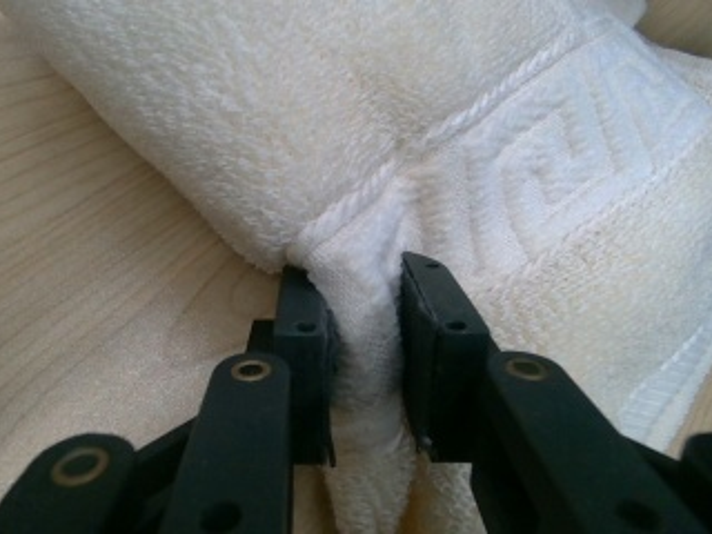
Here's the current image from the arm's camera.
Query: Please report the distance between the lens and the spot at pixel (693, 41).
Result: 25.8 cm
Query: What's the range from the camera to the spot at pixel (325, 399)?
Result: 8.0 cm
Query: What's the range from the camera to the spot at pixel (5, 203)?
Result: 10.6 cm
Query: Depth of the spot at pixel (205, 90) from the viewer?
Result: 8.4 cm
Query: From the camera, how far is the spot at pixel (81, 314)?
Result: 10.1 cm
Query: If I'm looking through this camera, how far away is the spot at pixel (14, 470)?
Result: 8.5 cm
Query: Quick check: how far is the spot at pixel (159, 259) from the spot at pixel (205, 90)?
Result: 4.7 cm
